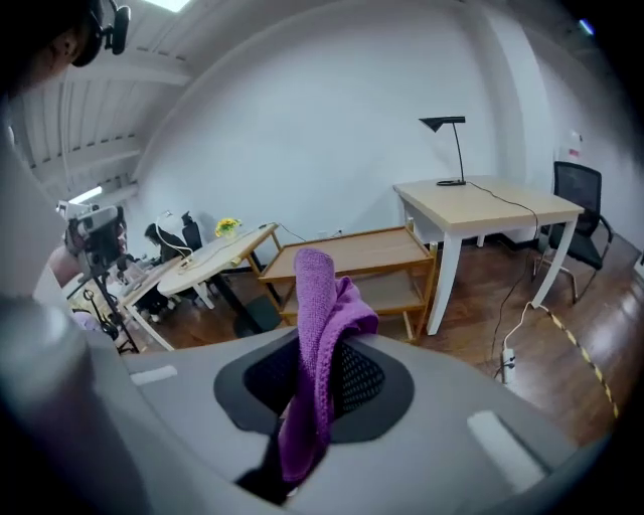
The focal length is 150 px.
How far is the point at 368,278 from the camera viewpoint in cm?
70.1

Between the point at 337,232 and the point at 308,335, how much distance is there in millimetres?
1387

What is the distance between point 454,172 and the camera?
2.961ft

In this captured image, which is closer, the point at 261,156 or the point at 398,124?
the point at 398,124

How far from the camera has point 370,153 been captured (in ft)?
3.395

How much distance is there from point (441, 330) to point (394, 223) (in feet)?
2.982

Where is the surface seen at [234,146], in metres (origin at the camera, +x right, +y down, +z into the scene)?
(-0.880, -1.048, 1.184)

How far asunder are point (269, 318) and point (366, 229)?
3.768 ft

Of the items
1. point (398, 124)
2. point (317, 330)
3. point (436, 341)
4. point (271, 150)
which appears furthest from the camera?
point (271, 150)

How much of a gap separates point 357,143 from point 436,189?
69.6 cm

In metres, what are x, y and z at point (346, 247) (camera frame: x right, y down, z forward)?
(0.089, -0.017, 0.588)

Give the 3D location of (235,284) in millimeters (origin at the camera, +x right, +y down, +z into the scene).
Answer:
(-1128, 408, 1755)

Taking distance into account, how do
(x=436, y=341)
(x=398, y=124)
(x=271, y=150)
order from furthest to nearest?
1. (x=271, y=150)
2. (x=398, y=124)
3. (x=436, y=341)

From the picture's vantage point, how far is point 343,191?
124.4 centimetres

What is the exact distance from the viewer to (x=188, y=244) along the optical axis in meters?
1.576

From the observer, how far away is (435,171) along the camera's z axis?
95.5cm

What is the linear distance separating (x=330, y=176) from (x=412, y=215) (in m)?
0.776

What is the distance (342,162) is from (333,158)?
0.082m

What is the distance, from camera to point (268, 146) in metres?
1.158

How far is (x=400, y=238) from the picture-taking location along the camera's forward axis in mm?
535

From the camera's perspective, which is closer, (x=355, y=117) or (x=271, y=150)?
(x=355, y=117)

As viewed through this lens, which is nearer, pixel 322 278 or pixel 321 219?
pixel 322 278

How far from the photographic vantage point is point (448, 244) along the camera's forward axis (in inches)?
16.12
